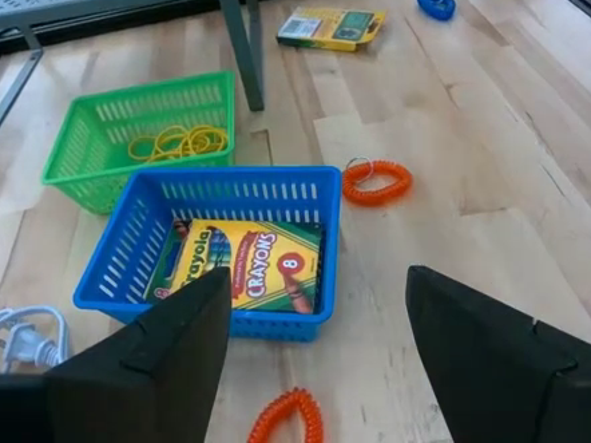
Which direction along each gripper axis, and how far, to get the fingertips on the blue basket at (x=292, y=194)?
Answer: Left: 0.4 centimeters, down: 4.2 centimeters and forward: 19.5 centimeters
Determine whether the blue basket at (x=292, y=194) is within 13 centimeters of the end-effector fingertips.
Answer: No
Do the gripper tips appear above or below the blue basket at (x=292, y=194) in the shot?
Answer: Below
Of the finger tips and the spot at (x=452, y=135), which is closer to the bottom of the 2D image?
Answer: The finger tips
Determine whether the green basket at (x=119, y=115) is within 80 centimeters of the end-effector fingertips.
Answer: Yes
